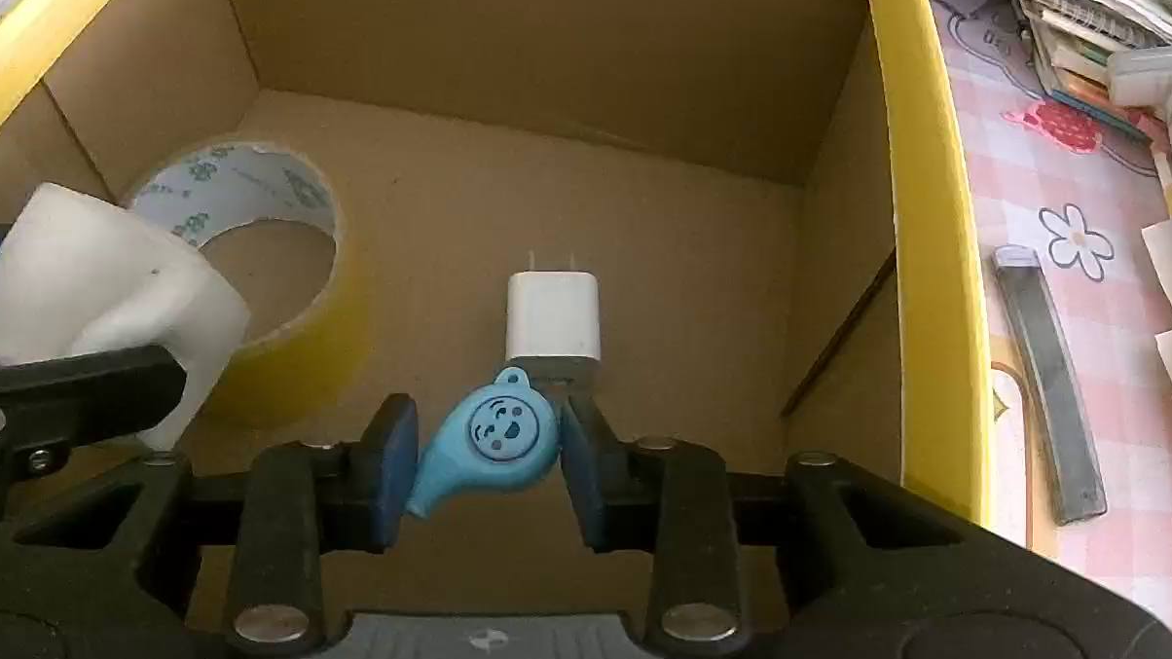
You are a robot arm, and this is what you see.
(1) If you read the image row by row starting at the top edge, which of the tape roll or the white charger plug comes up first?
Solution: the tape roll
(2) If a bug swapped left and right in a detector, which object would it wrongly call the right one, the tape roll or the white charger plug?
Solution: the tape roll
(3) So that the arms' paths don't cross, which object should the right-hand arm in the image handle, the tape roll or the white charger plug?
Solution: the white charger plug
